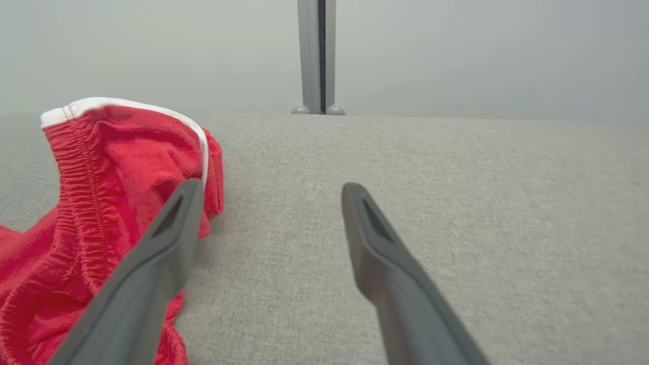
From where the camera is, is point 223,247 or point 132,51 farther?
point 132,51

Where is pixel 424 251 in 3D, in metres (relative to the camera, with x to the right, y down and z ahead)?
(0.061, 0.042, 0.231)

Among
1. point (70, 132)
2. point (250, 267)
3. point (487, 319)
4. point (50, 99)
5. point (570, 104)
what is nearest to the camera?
point (70, 132)

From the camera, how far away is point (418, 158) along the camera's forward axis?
322 mm

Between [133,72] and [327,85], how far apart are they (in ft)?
1.392

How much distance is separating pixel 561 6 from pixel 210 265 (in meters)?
0.632

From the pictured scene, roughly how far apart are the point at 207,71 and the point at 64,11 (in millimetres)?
332

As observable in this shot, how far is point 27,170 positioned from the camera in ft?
1.026

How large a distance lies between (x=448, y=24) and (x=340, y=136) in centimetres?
36.5

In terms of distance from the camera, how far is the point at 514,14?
576 mm

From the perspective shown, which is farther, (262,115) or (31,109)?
(31,109)

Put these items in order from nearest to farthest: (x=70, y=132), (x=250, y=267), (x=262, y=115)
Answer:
(x=70, y=132) < (x=250, y=267) < (x=262, y=115)

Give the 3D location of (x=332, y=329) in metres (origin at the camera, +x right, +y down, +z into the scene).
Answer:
(0.004, 0.076, 0.189)

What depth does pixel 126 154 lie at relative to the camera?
0.565 feet

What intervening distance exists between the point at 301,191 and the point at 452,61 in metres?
0.474

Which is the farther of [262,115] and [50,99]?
[50,99]

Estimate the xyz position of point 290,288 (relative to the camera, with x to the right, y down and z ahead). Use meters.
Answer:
(-0.020, 0.061, 0.207)

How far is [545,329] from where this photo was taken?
7.59 inches

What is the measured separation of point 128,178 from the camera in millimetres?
171

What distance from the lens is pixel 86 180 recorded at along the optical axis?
0.166 meters

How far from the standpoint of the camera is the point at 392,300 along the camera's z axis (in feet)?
0.248

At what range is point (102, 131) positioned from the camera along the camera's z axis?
17.3cm

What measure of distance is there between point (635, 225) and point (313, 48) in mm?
530
